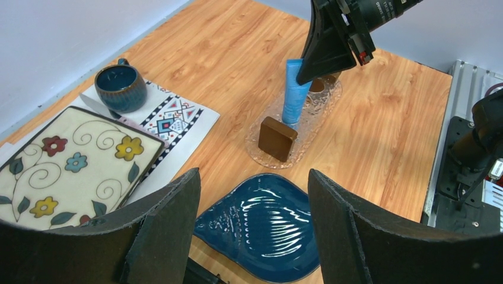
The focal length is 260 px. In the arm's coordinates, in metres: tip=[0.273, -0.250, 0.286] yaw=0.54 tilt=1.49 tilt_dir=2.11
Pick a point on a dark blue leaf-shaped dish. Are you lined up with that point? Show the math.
Dark blue leaf-shaped dish: pixel (255, 226)
Spot straight below the gripper: (252, 257)
Offset right in the picture ≈ 0.005 m
Offset up in the picture ≈ 0.044 m
Picture right, in the arm's axes = (cos(yaw), sin(yaw)) = (cos(0.54), sin(0.54)) = (0.858, 0.514)
Picture up, in the arm's axes = (-sin(yaw), cos(yaw)) = (-0.514, 0.858)
Move = offset right × picture right + offset up × picture up = 0.005 × (0.858, 0.514) + 0.044 × (-0.514, 0.858) = (-0.018, 0.040) m
New position = tip + move = (0.273, -0.250) + (-0.018, 0.040) = (0.255, -0.210) m
Distance to move = √((-0.018)² + 0.040²) = 0.044 m
Lined up (within 0.02 m)? 0.044 ≥ 0.02, so no
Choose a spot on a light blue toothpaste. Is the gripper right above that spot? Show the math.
Light blue toothpaste: pixel (296, 91)
Spot straight below the gripper: (252, 257)
Offset right in the picture ≈ 0.061 m
Offset up in the picture ≈ 0.203 m
Picture right, in the arm's axes = (cos(yaw), sin(yaw)) = (cos(0.54), sin(0.54)) = (0.858, 0.514)
Picture up, in the arm's axes = (-sin(yaw), cos(yaw)) = (-0.514, 0.858)
Move = offset right × picture right + offset up × picture up = 0.061 × (0.858, 0.514) + 0.203 × (-0.514, 0.858) = (-0.052, 0.206) m
New position = tip + move = (0.273, -0.250) + (-0.052, 0.206) = (0.221, -0.044) m
Distance to move = √((-0.052)² + 0.206²) = 0.212 m
Lined up (within 0.02 m)? 0.212 ≥ 0.02, so no
